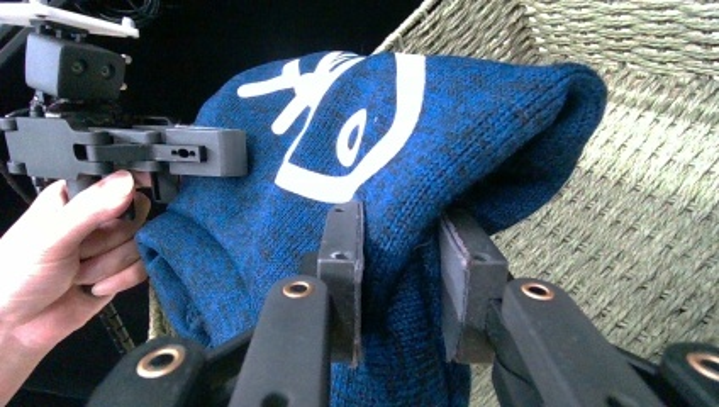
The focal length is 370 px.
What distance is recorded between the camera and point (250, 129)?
0.674 ft

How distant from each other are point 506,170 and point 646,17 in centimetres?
23.6

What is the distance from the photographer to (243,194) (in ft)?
0.614

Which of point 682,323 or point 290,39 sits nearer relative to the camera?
point 682,323

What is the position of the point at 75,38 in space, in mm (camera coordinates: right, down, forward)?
(-161, -94, 208)

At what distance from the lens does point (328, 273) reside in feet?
0.229

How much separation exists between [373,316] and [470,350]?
0.022 meters

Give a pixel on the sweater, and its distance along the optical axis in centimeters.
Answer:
(407, 143), 9.3 centimeters

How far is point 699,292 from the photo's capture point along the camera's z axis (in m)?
0.183

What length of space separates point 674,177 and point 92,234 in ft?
1.130

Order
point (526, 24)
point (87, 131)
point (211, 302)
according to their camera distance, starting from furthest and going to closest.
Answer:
point (526, 24) → point (87, 131) → point (211, 302)

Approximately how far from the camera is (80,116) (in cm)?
20.1

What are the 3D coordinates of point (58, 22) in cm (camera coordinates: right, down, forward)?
(-16.1, -9.7, 19.6)

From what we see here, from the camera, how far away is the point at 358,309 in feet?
0.236

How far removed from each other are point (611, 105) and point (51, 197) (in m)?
0.376

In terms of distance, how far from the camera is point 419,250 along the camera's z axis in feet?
0.296

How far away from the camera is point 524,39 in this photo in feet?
1.094

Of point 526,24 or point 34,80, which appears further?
point 526,24
